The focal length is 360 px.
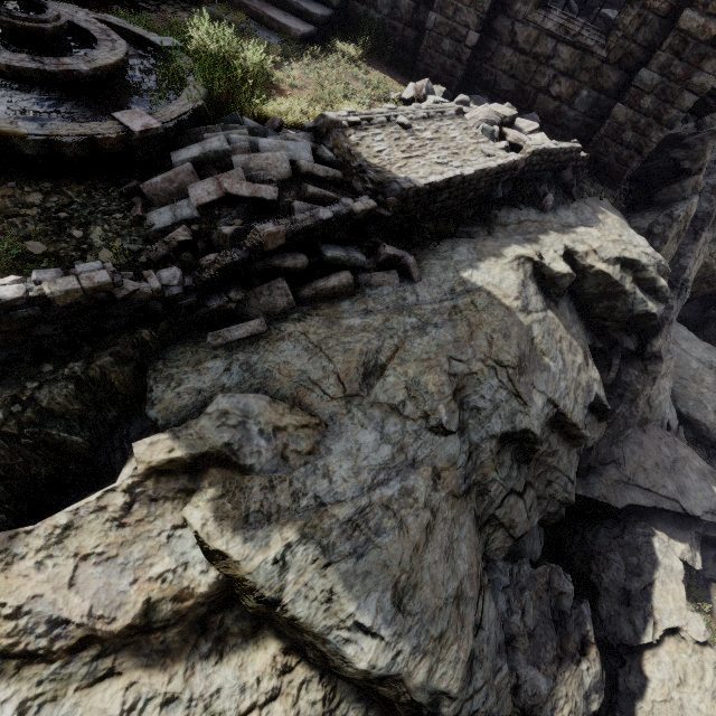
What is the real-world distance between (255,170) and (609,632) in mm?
10716

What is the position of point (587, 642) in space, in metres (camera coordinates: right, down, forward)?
(3.44, 4.26, 5.36)

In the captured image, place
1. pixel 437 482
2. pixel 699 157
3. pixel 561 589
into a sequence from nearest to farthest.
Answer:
pixel 437 482 → pixel 561 589 → pixel 699 157

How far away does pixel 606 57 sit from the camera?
8.10 metres

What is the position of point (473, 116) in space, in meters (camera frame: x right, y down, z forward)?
(2.45, -5.10, 7.57)

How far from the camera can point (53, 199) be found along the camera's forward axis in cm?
411

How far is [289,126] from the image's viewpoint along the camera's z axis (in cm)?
626

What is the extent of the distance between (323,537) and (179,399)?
6.04 ft

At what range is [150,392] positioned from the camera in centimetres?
343

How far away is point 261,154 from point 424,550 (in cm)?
507

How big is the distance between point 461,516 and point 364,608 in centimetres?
156

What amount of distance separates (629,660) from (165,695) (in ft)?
28.9

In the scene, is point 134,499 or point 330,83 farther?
point 330,83

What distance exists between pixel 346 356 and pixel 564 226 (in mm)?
6328

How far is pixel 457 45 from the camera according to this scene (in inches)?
352

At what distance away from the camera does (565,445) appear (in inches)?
229

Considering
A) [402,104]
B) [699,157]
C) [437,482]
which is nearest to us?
[437,482]

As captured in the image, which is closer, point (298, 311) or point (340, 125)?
point (298, 311)

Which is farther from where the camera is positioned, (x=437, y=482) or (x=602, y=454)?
(x=602, y=454)

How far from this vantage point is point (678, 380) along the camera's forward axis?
15133 mm

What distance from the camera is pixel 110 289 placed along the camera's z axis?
2.99 m

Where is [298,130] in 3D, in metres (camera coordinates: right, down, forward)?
(-1.09, -4.14, 6.51)

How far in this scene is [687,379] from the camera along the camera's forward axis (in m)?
15.1
